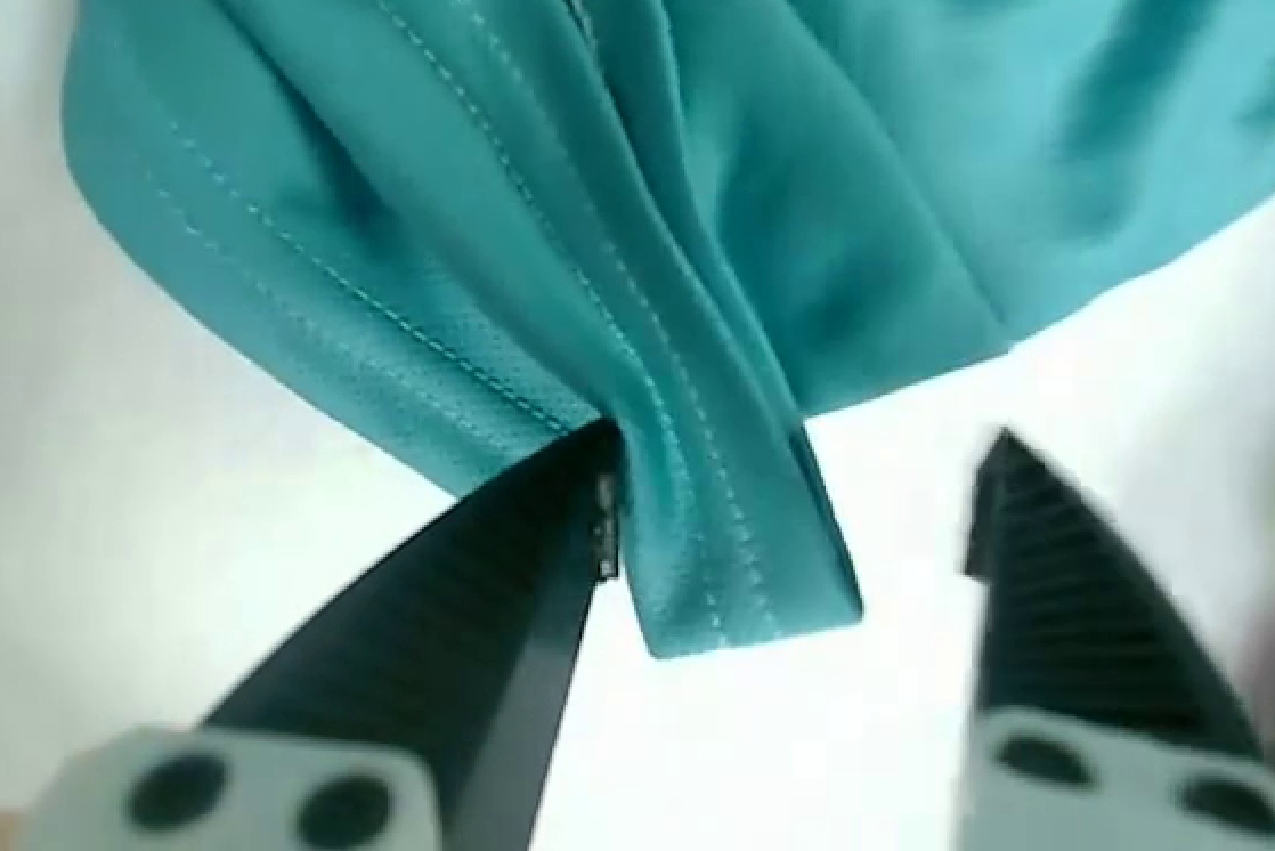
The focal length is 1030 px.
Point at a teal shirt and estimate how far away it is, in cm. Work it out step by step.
Location: (703, 535)
Edge pixels: (94, 207), (1251, 207)
Apparent span = 1251 − 94 = 1157 px
Actual span ≈ 15.3 cm
Distance from the camera = focal length × actual span ÷ apparent span = 1030 × 15.3 ÷ 1157 = 13.6 cm
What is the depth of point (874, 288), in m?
0.137
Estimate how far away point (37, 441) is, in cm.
14.2
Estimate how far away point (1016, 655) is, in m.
0.088
